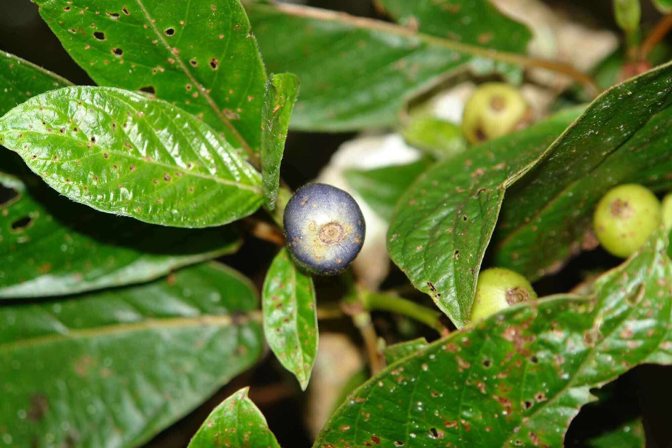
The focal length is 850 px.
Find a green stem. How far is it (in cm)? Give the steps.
Location: (403, 309)
Edges: (361, 295), (445, 327)
Apparent size = sqrt((445 - 361)^2 + (327 - 295)^2) = 90 px
Actual size: about 1.1 cm
Distance from the camera = focal length * actual size / apparent size = 850 * 1.1 / 90 = 10.4 cm
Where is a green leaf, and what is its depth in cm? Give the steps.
Location: (461, 213)
Edges: (413, 284), (570, 110)
Apparent size = sqrt((570 - 413)^2 + (284 - 110)^2) = 234 px
Actual size: about 2.4 cm
Distance from the camera = focal length * actual size / apparent size = 850 * 2.4 / 234 = 8.7 cm
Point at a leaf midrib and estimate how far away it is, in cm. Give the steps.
Location: (147, 161)
Edges: (0, 131), (262, 192)
Apparent size = sqrt((262 - 0)^2 + (192 - 131)^2) = 269 px
Actual size: about 2.9 cm
Distance from the camera = focal length * actual size / apparent size = 850 * 2.9 / 269 = 9.2 cm
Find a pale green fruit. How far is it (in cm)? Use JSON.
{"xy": [626, 218], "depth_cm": 9.8}
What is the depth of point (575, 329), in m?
0.080
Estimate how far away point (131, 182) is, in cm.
8.4
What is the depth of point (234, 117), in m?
0.092
